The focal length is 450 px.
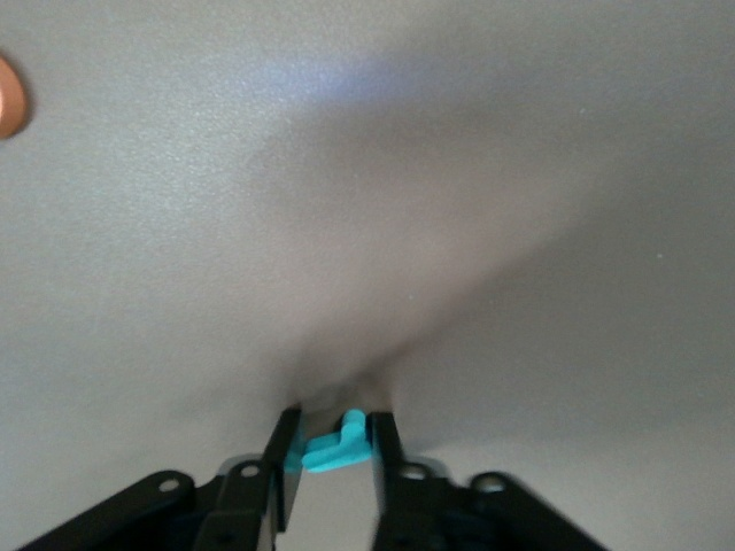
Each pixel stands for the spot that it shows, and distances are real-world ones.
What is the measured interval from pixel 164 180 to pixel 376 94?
0.067 meters

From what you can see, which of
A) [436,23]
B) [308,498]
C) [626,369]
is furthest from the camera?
[308,498]

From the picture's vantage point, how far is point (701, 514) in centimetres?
16.0

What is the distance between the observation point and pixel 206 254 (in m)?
0.139

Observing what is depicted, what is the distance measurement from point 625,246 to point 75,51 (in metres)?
0.167

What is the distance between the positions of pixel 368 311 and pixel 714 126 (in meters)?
0.110

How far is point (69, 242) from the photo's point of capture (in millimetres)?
140

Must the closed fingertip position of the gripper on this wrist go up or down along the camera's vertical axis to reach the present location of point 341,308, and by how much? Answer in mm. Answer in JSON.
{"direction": "up", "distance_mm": 50}

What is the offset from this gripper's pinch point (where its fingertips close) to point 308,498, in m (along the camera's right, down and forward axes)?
(-0.013, 0.024, 0.003)

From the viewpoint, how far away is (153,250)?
139 mm

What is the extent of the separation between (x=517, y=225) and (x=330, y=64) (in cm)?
7.0

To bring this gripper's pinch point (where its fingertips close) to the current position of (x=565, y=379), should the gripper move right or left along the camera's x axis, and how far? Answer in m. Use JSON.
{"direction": "right", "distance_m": 0.075}

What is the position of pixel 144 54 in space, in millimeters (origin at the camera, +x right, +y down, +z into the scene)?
(-62, -62, 121)

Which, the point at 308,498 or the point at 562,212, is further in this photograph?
the point at 308,498

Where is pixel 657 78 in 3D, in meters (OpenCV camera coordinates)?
(0.076, -0.053, 0.117)

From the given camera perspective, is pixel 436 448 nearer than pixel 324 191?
No

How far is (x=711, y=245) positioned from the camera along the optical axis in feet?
0.425

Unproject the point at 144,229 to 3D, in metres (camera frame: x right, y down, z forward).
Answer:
(-0.070, -0.015, 0.137)

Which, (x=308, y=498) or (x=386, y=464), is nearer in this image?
(x=386, y=464)

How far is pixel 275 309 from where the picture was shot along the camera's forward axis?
143 millimetres

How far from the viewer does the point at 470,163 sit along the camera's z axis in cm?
12.6

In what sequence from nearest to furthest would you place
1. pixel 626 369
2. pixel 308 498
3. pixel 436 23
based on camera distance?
pixel 436 23 → pixel 626 369 → pixel 308 498

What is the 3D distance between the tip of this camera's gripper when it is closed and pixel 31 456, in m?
0.119

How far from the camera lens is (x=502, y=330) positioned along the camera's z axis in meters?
0.141

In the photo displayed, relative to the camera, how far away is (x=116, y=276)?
0.143m

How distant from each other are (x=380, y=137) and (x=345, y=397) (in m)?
0.086

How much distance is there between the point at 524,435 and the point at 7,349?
0.598ft
